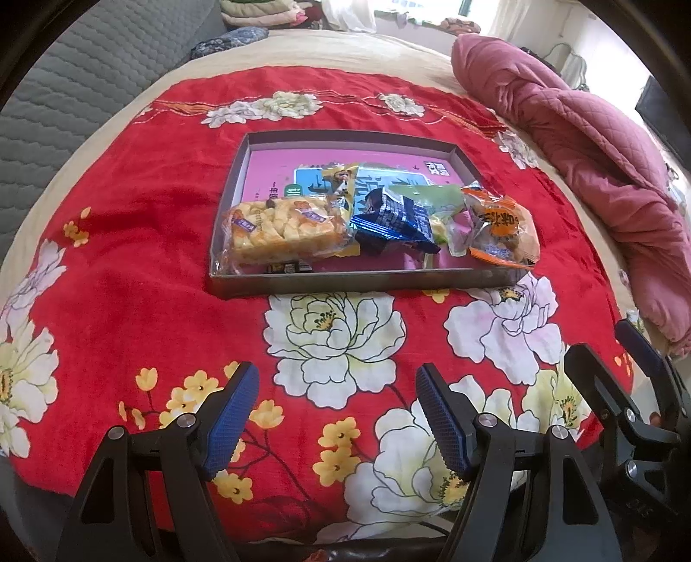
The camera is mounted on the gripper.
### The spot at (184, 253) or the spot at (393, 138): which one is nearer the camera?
spot at (184, 253)

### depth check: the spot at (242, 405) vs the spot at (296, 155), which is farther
spot at (296, 155)

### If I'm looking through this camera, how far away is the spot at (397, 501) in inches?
5.4

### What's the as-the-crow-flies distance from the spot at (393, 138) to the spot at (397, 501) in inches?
15.7

